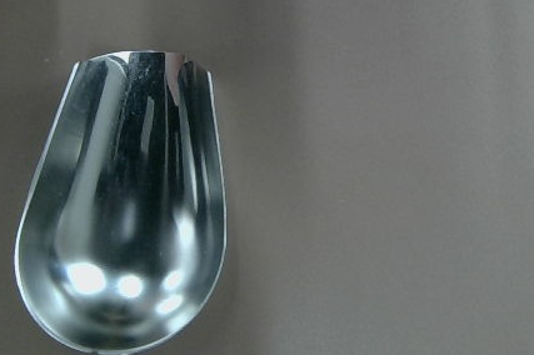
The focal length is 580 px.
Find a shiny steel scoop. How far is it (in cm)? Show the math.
Position in the image: (120, 244)
Opposite edges: (20, 225), (224, 225)
Size in the image = 224 − 20 = 204 px
Actual size ≈ 9.5 cm
Distance = focal length × actual size ÷ size in the image = 580 × 9.5 ÷ 204 = 27.0 cm
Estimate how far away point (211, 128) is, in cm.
29.6
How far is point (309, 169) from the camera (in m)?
0.309
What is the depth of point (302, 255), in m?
0.307
